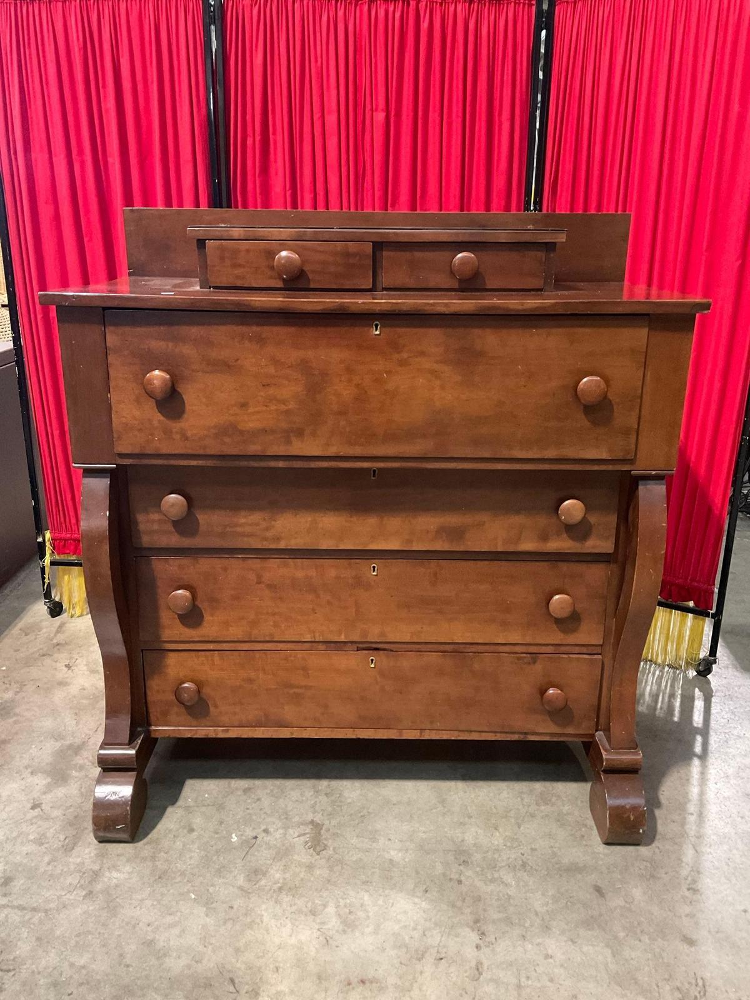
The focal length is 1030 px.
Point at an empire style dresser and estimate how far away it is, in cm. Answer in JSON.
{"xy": [371, 484], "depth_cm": 185.3}
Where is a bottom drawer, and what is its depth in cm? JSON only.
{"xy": [375, 690], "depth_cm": 197.8}
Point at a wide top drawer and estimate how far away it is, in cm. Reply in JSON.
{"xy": [374, 386], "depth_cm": 175.5}
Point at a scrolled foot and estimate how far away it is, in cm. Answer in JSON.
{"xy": [118, 805], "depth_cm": 192.7}
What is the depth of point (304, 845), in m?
1.936
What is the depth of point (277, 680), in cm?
197.4
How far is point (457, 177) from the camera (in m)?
2.343
